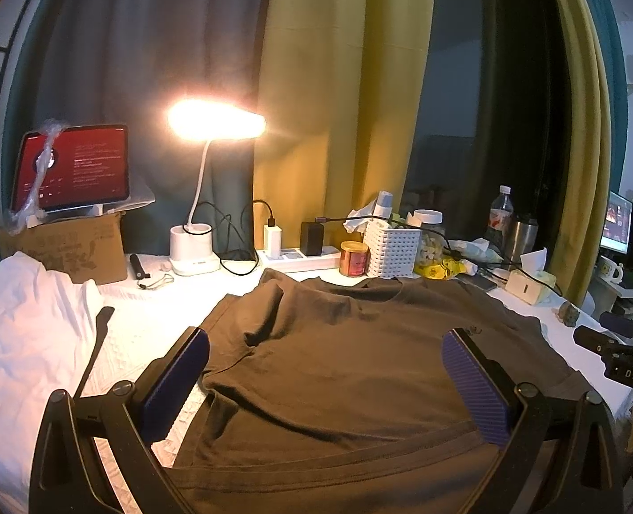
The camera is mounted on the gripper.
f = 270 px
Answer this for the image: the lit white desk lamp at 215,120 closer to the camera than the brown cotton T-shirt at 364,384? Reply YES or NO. NO
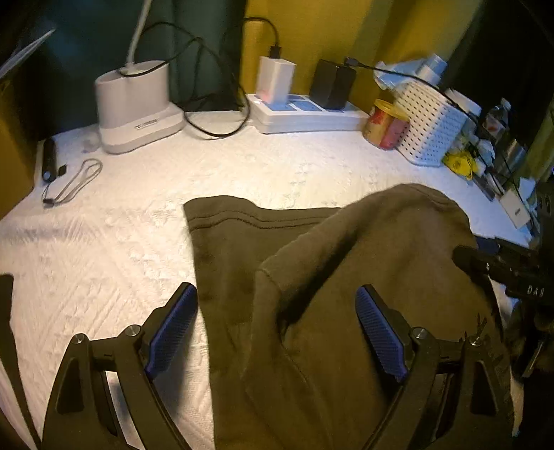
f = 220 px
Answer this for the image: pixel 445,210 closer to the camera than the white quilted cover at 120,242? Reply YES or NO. NO
